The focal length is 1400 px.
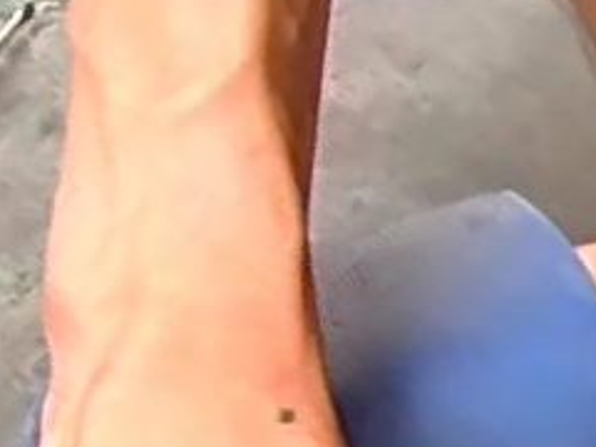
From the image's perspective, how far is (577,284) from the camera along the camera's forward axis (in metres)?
0.362

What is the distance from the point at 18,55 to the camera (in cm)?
56.1

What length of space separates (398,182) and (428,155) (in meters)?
0.027

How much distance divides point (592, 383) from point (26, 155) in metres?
0.242

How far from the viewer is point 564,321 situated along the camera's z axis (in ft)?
1.174

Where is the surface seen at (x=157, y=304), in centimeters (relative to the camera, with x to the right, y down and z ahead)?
(-2.7, 1.5, 26.5)

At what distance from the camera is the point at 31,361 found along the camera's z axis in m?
0.435

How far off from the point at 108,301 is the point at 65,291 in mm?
13

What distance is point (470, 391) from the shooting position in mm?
352

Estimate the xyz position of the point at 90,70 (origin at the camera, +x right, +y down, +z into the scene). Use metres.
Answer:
(-0.043, -0.032, 0.290)

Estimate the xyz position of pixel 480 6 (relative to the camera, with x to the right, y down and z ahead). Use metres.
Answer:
(0.085, -0.102, 0.669)

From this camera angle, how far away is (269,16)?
282mm

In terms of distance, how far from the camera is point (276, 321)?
0.270m

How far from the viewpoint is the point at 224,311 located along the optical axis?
10.51 inches

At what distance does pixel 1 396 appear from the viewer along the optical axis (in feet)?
1.369

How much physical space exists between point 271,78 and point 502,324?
0.370 ft

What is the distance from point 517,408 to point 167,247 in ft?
0.384
